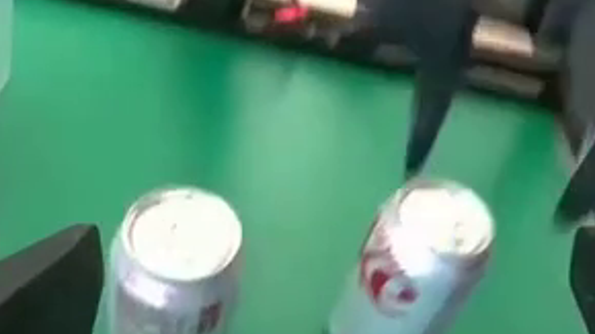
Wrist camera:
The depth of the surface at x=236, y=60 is 25.0 inches.
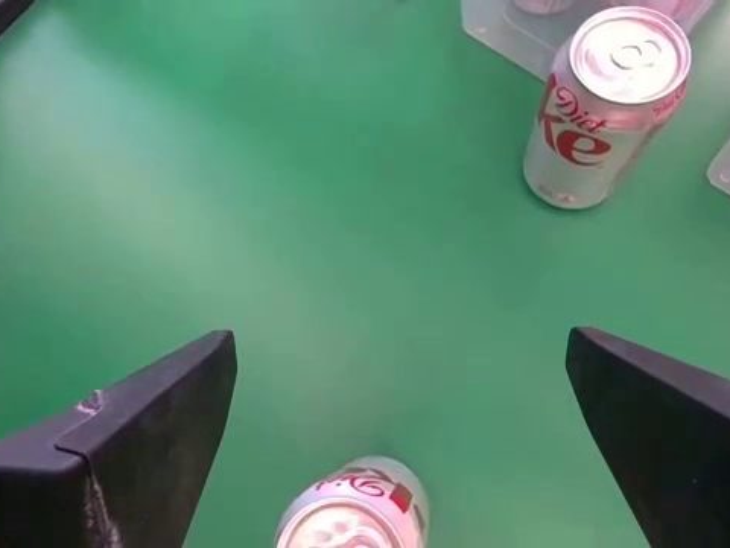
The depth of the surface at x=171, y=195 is 15.3 inches.
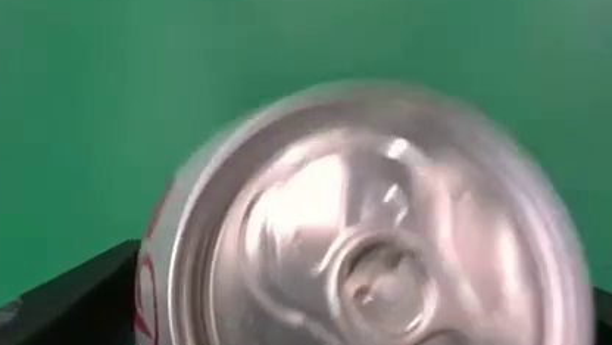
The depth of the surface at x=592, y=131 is 8.8 inches.
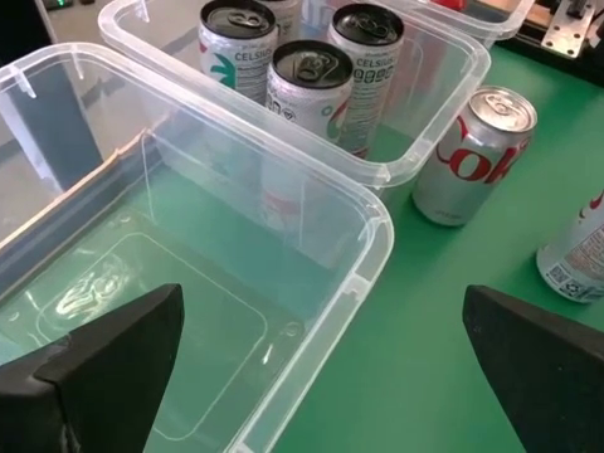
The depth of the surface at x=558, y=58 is 23.3 inches.
